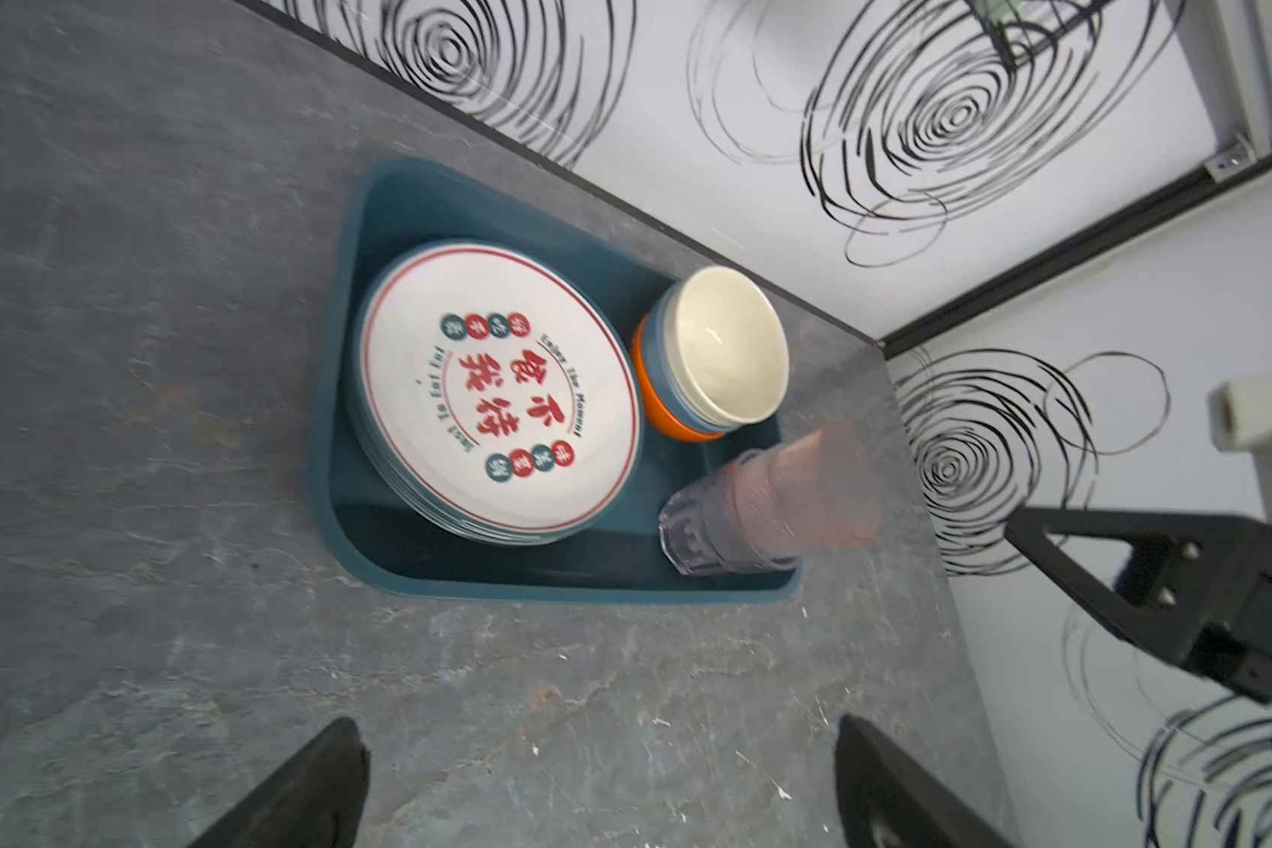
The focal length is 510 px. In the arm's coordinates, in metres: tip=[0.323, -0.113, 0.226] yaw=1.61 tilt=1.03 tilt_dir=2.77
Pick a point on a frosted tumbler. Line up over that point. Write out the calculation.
Frosted tumbler: pixel (790, 501)
Going straight down, the gripper lands at: (358, 720)
Offset right in the image ≈ 0.217 m
Offset up in the image ≈ 0.117 m
Image right, in the arm's axes = (cos(yaw), sin(yaw)) = (cos(1.61), sin(1.61)) = (-0.039, 0.999)
Image up, in the arm's axes = (-sin(yaw), cos(yaw)) = (-0.999, -0.039)
Move = offset right × image right + offset up × image up = 0.217 × (-0.039, 0.999) + 0.117 × (-0.999, -0.039) = (-0.125, 0.212) m
Target = tip + move = (0.323, -0.113) + (-0.125, 0.212) = (0.198, 0.099) m
Distance to move = √((-0.125)² + 0.212²) = 0.246 m
Lined up already (within 0.02 m)? 0.246 ≥ 0.02, so no
